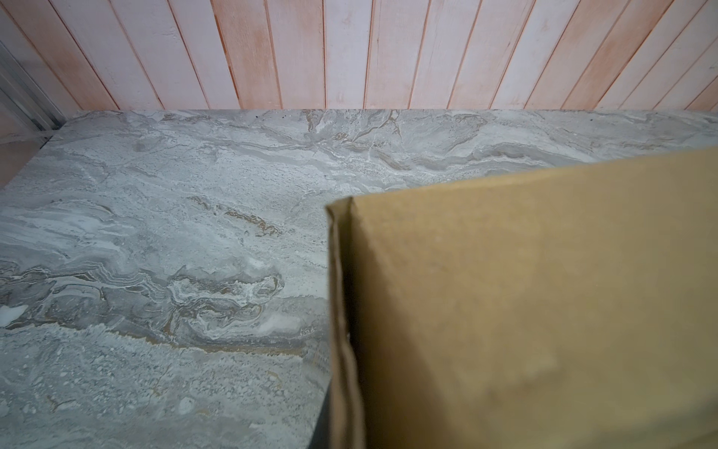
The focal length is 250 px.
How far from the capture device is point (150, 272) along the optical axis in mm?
241

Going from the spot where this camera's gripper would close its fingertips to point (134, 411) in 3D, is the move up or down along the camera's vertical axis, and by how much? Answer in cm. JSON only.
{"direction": "down", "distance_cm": 7.0}

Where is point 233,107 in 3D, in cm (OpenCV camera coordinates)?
(-19.3, -18.9, 41.2)

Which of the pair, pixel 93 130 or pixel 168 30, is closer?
pixel 168 30

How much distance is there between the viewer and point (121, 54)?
0.35m

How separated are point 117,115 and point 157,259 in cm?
28.2

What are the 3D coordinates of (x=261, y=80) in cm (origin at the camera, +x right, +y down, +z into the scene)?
(-13.8, -21.5, 38.4)

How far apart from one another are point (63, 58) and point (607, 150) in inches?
31.36

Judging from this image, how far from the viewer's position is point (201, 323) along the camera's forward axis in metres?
0.22

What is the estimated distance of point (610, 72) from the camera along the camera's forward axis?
0.42m

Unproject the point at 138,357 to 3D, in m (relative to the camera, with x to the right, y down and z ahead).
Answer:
(-0.170, 0.093, 0.200)

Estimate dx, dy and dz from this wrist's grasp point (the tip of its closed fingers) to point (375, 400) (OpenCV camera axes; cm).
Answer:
(1.0, 1.1, 0.4)

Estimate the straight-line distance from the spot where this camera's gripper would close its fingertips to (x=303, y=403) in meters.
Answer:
0.12

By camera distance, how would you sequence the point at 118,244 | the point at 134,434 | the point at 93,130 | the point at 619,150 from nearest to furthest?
the point at 134,434, the point at 118,244, the point at 93,130, the point at 619,150

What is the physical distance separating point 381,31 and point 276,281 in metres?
0.34

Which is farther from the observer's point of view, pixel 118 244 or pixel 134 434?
pixel 118 244

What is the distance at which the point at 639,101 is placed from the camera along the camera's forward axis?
458 mm

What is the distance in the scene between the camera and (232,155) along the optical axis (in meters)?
0.34

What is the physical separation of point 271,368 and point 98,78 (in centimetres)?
46.2

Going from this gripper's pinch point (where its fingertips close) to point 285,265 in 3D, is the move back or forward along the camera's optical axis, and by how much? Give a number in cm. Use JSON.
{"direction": "forward", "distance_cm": 15.7}

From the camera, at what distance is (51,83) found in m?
0.36

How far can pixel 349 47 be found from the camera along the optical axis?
1.189 feet

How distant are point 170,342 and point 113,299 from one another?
72 millimetres

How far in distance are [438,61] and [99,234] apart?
482 mm

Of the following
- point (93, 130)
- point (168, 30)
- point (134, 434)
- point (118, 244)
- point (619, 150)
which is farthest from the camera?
point (619, 150)

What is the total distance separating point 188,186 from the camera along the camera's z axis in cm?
30.6

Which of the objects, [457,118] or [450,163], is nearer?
[450,163]
